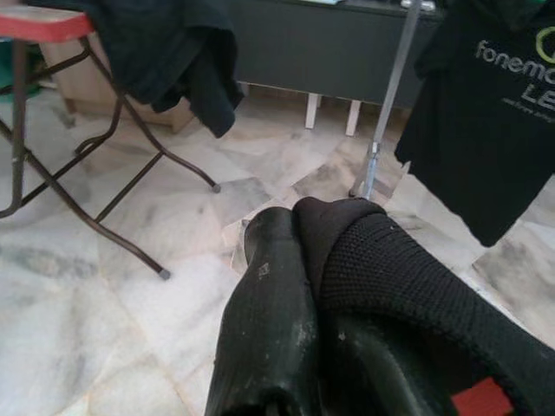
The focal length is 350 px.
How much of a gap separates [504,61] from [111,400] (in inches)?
42.66

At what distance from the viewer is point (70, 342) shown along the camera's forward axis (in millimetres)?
827

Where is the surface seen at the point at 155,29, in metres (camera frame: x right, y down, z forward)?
(-0.149, -0.208, 0.412)

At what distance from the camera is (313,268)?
66 millimetres

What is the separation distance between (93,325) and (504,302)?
1104 mm

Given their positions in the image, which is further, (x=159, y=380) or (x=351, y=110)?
(x=351, y=110)

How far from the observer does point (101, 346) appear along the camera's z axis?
0.825m

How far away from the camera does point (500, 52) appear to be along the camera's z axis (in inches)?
28.22

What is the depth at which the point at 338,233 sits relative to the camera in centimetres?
6.8

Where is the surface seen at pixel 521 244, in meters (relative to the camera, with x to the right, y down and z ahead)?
(0.802, 0.131, 1.177)

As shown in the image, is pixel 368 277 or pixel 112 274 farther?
pixel 112 274

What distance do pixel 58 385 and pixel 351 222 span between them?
938 mm

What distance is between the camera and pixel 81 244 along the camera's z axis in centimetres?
104.5

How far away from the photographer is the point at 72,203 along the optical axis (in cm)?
84.4

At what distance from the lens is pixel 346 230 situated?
0.225 ft

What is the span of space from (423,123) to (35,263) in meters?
1.155

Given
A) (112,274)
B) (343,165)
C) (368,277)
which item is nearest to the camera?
(368,277)

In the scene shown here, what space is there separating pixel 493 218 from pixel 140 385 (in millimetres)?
918

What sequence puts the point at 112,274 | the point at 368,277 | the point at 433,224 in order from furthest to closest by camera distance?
the point at 433,224
the point at 112,274
the point at 368,277

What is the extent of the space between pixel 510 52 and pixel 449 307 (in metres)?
0.827

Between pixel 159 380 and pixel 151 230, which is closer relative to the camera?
pixel 159 380

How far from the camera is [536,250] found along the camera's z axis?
1.164 meters

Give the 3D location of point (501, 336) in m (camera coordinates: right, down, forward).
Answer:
(0.042, 0.025, 0.067)
